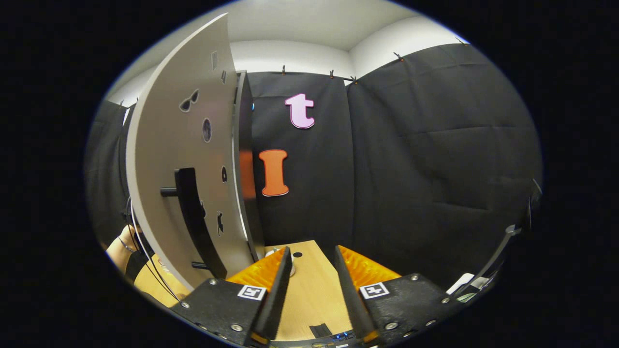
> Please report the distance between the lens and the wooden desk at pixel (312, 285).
It's about 33.7 centimeters away.
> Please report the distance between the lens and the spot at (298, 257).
It's about 48.8 centimeters away.
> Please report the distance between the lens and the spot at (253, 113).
It's about 52.8 centimeters away.
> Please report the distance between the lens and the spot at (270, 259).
It's about 11.4 centimeters away.
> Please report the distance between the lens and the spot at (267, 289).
It's about 6.1 centimeters away.
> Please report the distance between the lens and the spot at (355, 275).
It's about 7.7 centimeters away.
